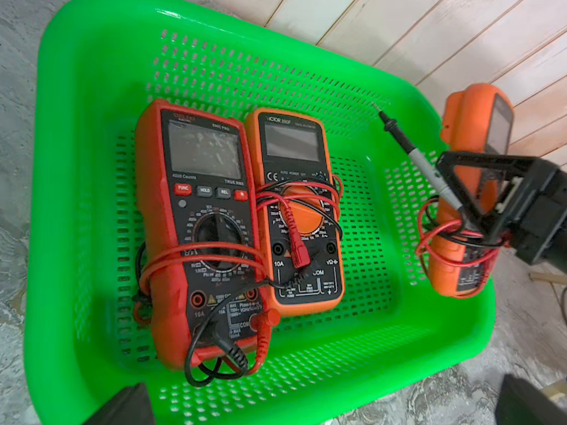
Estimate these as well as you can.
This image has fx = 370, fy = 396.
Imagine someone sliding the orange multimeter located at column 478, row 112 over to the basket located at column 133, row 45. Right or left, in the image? Left
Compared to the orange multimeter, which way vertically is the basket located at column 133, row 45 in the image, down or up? Up
